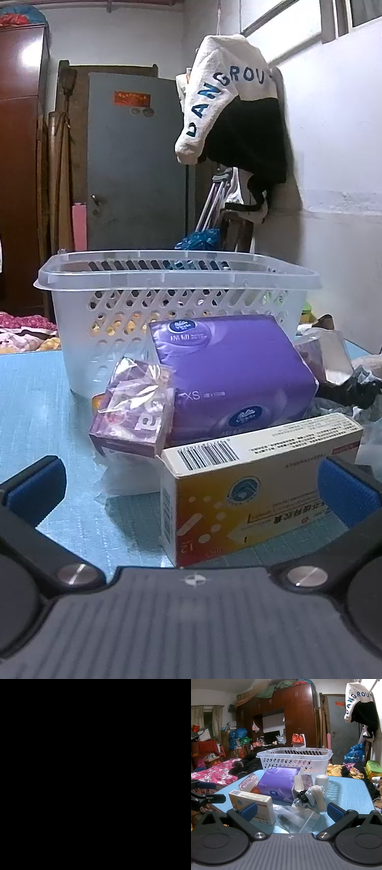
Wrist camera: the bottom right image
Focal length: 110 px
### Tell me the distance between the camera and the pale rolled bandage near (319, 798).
232 mm

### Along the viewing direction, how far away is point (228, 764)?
2001 mm

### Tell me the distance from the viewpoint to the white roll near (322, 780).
303 mm

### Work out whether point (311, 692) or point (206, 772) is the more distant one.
point (311, 692)

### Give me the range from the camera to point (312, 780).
277 mm

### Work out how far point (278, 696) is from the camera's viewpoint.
2434 mm

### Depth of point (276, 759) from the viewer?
396 mm

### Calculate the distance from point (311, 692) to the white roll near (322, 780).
2717 mm

